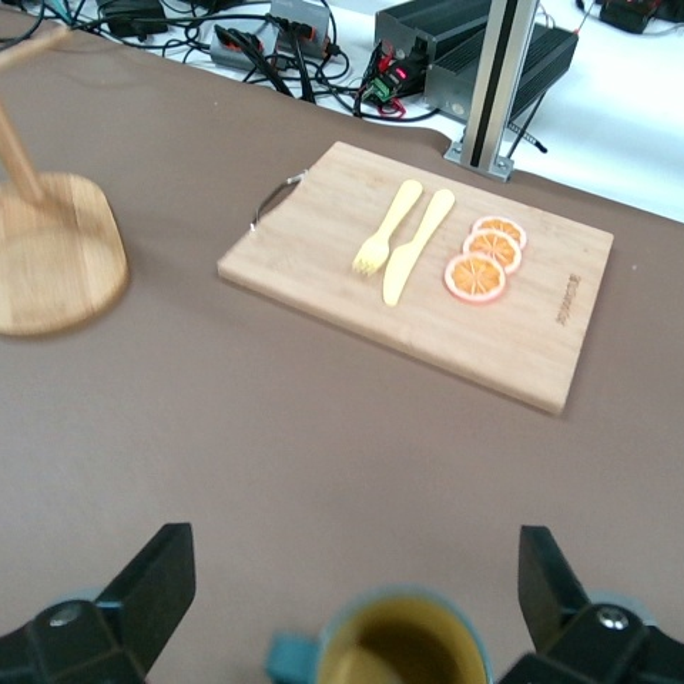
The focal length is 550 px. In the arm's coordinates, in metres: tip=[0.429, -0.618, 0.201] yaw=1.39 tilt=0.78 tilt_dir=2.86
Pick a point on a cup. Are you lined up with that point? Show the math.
Cup: pixel (396, 634)
Going straight down, the gripper lands at: (345, 645)
Gap right in the picture ≈ 0.024 m
Gap up in the picture ≈ 0.005 m
Picture right, in the arm's axes = (cos(yaw), sin(yaw)) = (cos(1.39), sin(1.39)) = (0.180, 0.984)
Picture up, in the arm's axes = (-sin(yaw), cos(yaw)) = (-0.984, 0.180)
Move = gap right × picture right + gap up × picture up = 0.024 × (0.180, 0.984) + 0.005 × (-0.984, 0.180) = (-0.001, 0.025) m
New position = tip + move = (0.429, -0.618) + (-0.001, 0.025) = (0.428, -0.593) m
Distance to move = √((-0.001)² + 0.025²) = 0.025 m
Lined up (within 0.02 m)? 0.025 ≥ 0.02, so no
